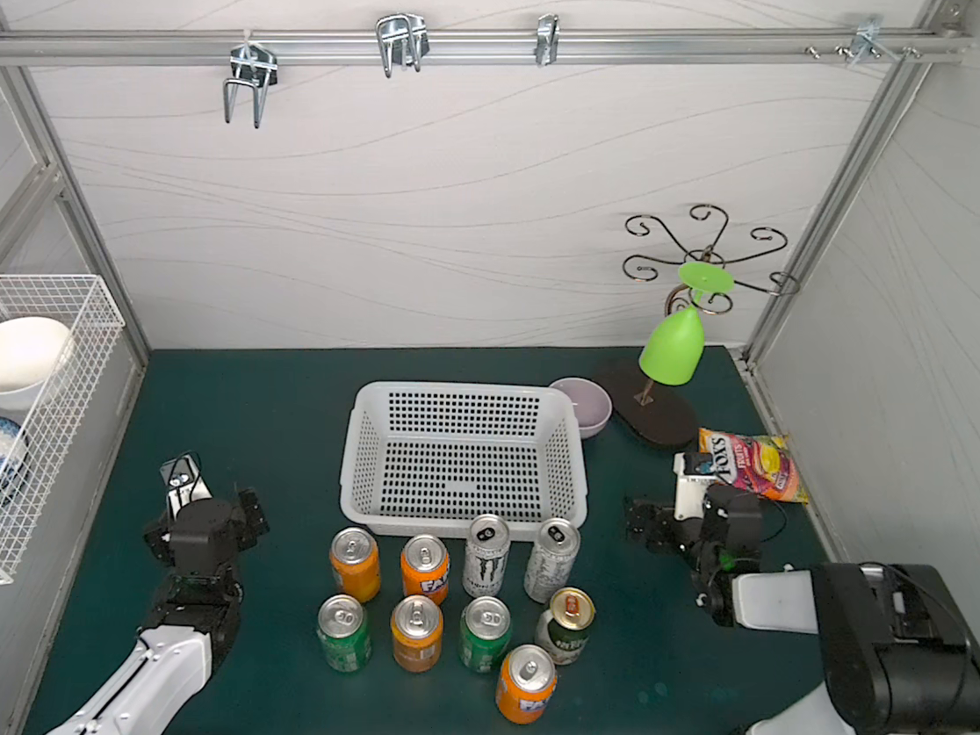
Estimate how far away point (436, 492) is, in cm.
103.9
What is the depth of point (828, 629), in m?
0.516
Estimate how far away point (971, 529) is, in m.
0.792
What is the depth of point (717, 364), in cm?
124.9
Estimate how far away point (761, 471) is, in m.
1.042
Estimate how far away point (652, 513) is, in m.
0.890
